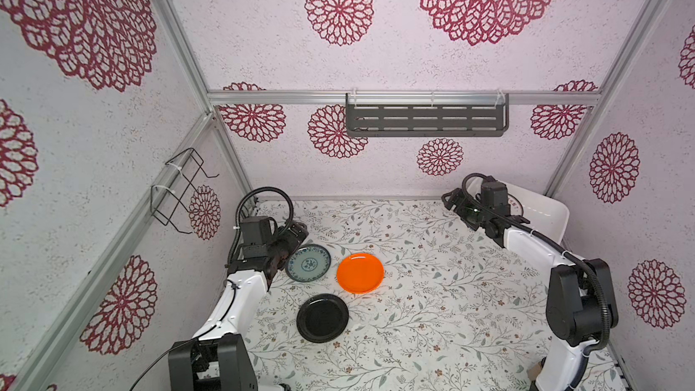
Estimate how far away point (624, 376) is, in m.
0.85
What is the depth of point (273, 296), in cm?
97.3
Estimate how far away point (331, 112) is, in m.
1.01
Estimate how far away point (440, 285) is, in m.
1.00
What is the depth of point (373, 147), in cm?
112.8
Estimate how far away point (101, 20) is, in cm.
61.9
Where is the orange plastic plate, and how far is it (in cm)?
(358, 273), 102.9 cm
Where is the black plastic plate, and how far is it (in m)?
(322, 318), 0.906 m
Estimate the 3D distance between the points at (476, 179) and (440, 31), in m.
0.55
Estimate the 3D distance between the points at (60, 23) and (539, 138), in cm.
122.8
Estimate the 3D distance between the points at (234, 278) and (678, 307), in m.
0.98
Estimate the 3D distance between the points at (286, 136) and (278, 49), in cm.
27.7
